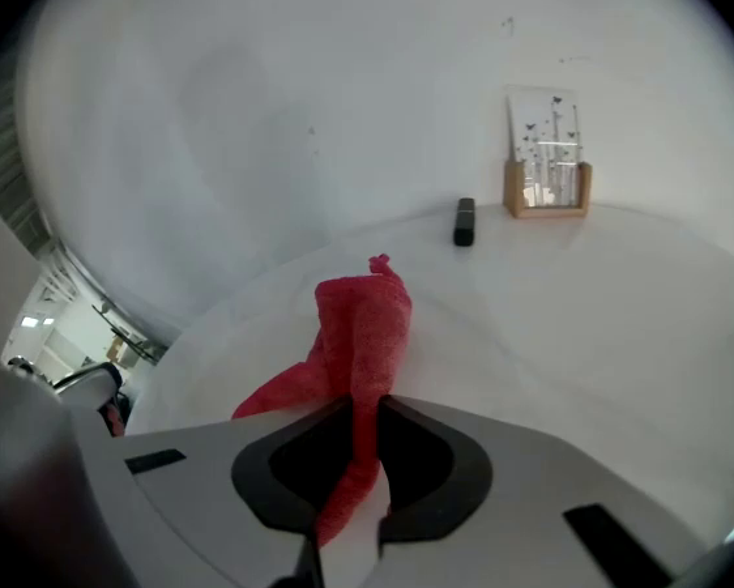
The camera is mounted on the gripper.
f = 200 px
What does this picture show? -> A gripper with black fingers holds a red cloth over a white surface, with a small dark object and a card in a wooden holder further back.
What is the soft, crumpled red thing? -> It is a piece of cloth.
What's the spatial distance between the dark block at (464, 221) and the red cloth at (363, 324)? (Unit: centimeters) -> 16.0 cm
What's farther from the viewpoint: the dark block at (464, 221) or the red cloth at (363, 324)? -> the dark block
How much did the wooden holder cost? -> I can't tell its price from the photo.
